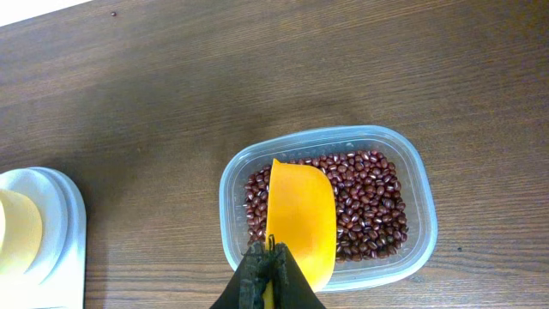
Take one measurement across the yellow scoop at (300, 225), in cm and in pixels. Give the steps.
True size ≈ 2.9 cm
Opposite edges: (267, 224), (336, 227)
Apparent size = √((336 − 267)² + (227 − 224)²) = 69 px
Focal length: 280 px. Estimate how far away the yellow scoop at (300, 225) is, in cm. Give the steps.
Distance = focal length × true size ÷ apparent size = 280 × 2.9 ÷ 69 = 11.8 cm
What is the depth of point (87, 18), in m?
0.42
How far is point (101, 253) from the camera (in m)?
0.32
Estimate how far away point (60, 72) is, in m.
0.41
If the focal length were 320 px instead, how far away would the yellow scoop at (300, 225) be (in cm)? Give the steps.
Distance = focal length × true size ÷ apparent size = 320 × 2.9 ÷ 69 = 13.4 cm
